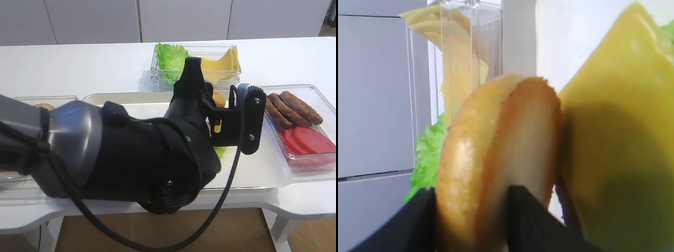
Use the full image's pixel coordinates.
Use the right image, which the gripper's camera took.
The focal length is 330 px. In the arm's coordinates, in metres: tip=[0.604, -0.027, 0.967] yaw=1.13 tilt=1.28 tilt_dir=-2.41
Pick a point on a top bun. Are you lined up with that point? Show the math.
Top bun: at (494, 196)
Where the gripper would land if lowered vertically: (600, 213)
Gap right in the picture ≈ 0.015 m (measured parallel to the ground, though from here the point appears left of the landing spot)
Gap up in the picture ≈ 0.012 m
Picture right, in the arm's axes = (cos(yaw), sin(yaw)) = (cos(1.13), sin(1.13)) = (0.427, 0.904)
Picture up, in the arm's axes = (-sin(yaw), cos(yaw)) = (-0.904, 0.427)
Move = gap right · picture right + gap up · picture up = 0.015 · (0.427, 0.904) + 0.012 · (-0.904, 0.427) = (-0.004, 0.019) m
Target = tip + move = (0.604, -0.027) + (-0.004, 0.019) = (0.600, -0.008) m
Distance to move = √((-0.004)² + 0.019²) = 0.019 m
Lined up (within 0.02 m)? 0.019 < 0.02, so yes
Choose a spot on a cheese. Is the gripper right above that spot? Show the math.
Cheese: at (619, 183)
Where the gripper would land if lowered vertically: (600, 213)
Gap right in the picture ≈ 0.011 m
Gap up in the picture ≈ 0.013 m
Picture right, in the arm's axes = (cos(yaw), sin(yaw)) = (cos(1.13), sin(1.13)) = (0.427, 0.904)
Picture up, in the arm's axes = (-sin(yaw), cos(yaw)) = (-0.904, 0.427)
Move = gap right · picture right + gap up · picture up = 0.011 · (0.427, 0.904) + 0.013 · (-0.904, 0.427) = (-0.007, 0.015) m
Target = tip + move = (0.604, -0.027) + (-0.007, 0.015) = (0.597, -0.012) m
Distance to move = √((-0.007)² + 0.015²) = 0.017 m
Lined up (within 0.02 m)? 0.017 < 0.02, so yes
